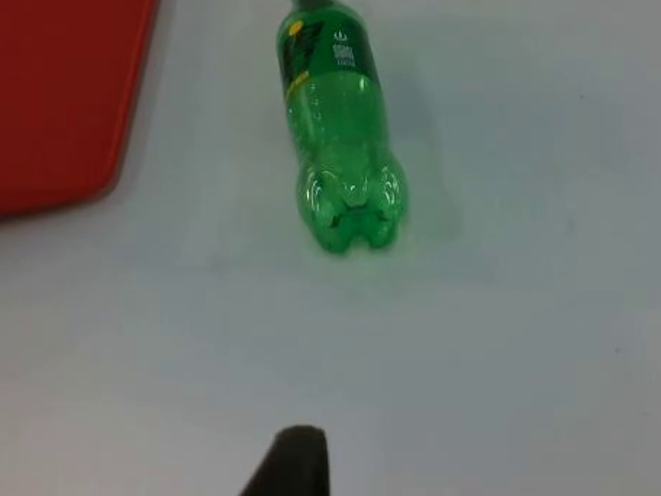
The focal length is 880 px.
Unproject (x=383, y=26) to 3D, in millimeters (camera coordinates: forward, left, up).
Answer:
(641, -38, 161)

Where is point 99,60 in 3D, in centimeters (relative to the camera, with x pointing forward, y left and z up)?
(62.9, 16.1, 13.2)

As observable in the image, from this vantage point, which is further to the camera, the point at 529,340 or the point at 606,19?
the point at 606,19

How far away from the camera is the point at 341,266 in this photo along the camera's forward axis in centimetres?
50.2

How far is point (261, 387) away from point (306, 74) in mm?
190

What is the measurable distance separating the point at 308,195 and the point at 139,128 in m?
0.157

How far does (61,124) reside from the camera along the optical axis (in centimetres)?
58.9

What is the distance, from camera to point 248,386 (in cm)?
45.6

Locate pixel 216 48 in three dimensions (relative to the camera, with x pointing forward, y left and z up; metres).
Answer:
(0.635, 0.081, 0.142)

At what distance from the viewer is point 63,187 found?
55.0 cm

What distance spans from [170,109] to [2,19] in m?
0.170

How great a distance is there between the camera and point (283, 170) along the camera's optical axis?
0.554 metres

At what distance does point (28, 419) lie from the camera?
455mm

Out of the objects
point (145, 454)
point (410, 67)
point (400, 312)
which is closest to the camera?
point (145, 454)

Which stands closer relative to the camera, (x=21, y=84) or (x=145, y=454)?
(x=145, y=454)

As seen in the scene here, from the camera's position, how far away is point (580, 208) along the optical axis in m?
0.515

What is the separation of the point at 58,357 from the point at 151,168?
5.55 inches

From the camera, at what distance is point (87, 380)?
467mm

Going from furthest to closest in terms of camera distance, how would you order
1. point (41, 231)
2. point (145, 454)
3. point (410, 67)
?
point (410, 67) → point (41, 231) → point (145, 454)

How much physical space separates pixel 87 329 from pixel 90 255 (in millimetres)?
52

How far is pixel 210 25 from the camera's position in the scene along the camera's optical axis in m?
0.653

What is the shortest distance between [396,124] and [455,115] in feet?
0.129

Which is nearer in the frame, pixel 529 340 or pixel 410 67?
pixel 529 340
